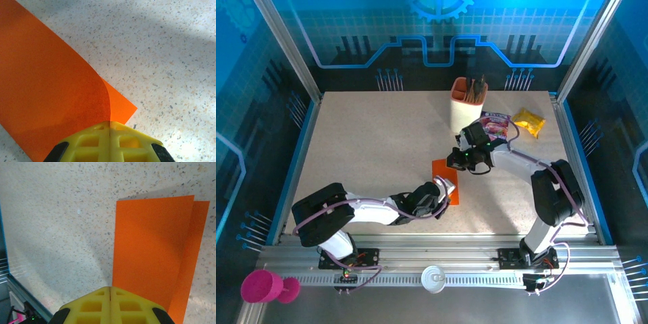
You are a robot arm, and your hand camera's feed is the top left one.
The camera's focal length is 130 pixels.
(1) Give the 3D distance separating the tabletop @ x=168, y=50 and the paper @ x=50, y=84.
A) 15.4 centimetres
B) 24.3 centimetres
C) 38.4 centimetres
D) 9.8 centimetres
Solution: A)
(2) Give the 3D distance separating point x=65, y=49 and point x=15, y=14.
A) 8.4 centimetres
B) 4.4 centimetres
C) 16.2 centimetres
D) 2.3 centimetres
Solution: A)
(3) Give the 3D distance separating point x=87, y=8 and point x=78, y=46.
A) 1.6 centimetres
B) 6.8 centimetres
C) 4.2 centimetres
D) 2.6 centimetres
Solution: B)
(4) Give the 3D distance separating point x=35, y=14 and point x=64, y=106.
A) 7.6 centimetres
B) 13.5 centimetres
Solution: B)
